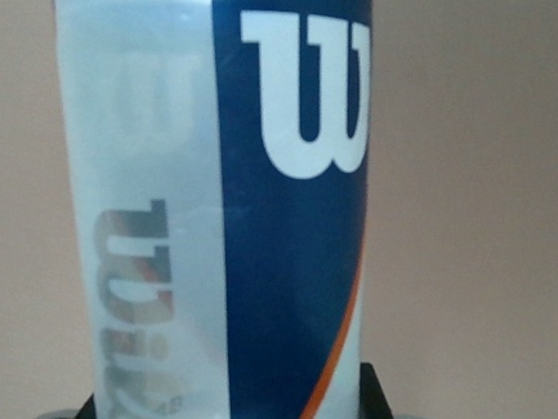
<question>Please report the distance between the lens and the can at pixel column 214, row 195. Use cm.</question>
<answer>9.4 cm</answer>
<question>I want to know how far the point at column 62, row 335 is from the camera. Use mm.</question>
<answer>239 mm</answer>
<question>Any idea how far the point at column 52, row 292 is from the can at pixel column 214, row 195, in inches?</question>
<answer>7.0 in</answer>
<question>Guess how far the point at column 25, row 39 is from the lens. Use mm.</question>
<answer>227 mm</answer>
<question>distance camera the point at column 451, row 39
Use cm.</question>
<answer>23.9 cm</answer>
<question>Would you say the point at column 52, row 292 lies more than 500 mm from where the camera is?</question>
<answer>Nope</answer>
